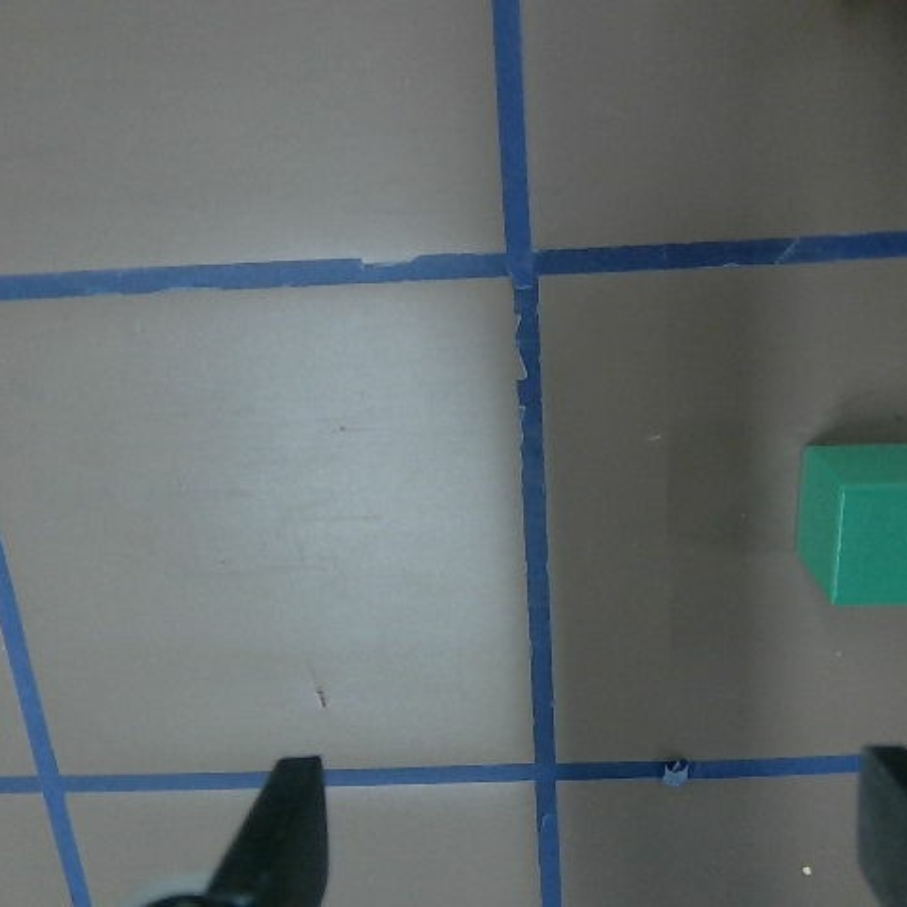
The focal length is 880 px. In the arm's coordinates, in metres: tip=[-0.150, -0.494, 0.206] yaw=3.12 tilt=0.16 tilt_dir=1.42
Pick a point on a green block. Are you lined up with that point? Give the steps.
Green block: at (887, 509)
Going straight down, the gripper lands at: (559, 453)
Gap right in the image ≈ 0.118 m
Gap up in the image ≈ -0.009 m
Image right, in the arm's axes = (cos(yaw), sin(yaw)) = (cos(3.12), sin(3.12)) = (-1.000, 0.022)
Image up, in the arm's axes = (-sin(yaw), cos(yaw)) = (-0.022, -1.000)
Move = gap right × image right + gap up × image up = 0.118 × (-1.000, 0.022) + (-0.009) × (-0.022, -1.000) = (-0.118, 0.012) m
Goal = tip + move = (-0.150, -0.494) + (-0.118, 0.012) = (-0.268, -0.482) m
Distance to move = √((-0.118)² + 0.012²) = 0.119 m
Lined up (within 0.02 m)? 0.119 ≥ 0.02, so no
